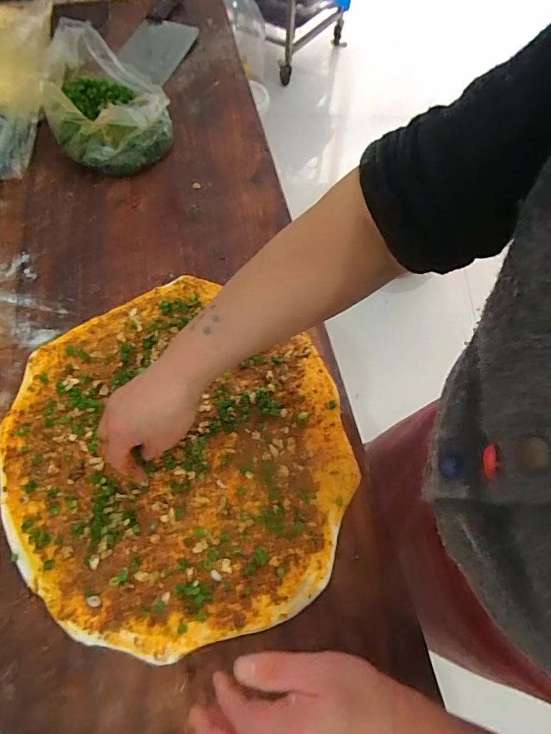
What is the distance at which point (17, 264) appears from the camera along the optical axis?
0.567 m

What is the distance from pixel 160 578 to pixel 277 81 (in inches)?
88.08

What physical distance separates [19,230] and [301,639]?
61.9 centimetres

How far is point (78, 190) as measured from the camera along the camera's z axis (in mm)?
636

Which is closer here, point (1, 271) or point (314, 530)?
point (314, 530)

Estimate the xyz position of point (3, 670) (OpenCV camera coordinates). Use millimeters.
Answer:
(-241, 268, 371)

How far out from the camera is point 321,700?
286 mm

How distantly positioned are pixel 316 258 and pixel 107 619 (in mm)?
369

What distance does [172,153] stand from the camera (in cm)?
68.0

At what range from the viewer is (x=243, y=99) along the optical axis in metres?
0.762

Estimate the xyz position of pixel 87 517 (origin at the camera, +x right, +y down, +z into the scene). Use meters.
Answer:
(-0.189, 0.151, 0.420)

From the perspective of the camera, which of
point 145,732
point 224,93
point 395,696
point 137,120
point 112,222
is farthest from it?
point 224,93

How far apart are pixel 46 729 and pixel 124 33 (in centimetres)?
109.6

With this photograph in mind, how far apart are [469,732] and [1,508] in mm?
437

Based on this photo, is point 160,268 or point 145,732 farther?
point 160,268

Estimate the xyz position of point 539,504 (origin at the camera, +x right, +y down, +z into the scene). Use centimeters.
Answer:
(10.9, 5.7, 18.1)

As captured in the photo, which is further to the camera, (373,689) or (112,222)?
(112,222)

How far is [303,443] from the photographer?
0.468 metres

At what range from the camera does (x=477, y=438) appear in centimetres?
25.5

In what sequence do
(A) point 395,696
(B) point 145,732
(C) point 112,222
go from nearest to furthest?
1. (A) point 395,696
2. (B) point 145,732
3. (C) point 112,222

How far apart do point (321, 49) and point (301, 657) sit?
2.582 metres

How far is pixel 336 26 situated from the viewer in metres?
2.110

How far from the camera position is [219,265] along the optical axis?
58.4 centimetres
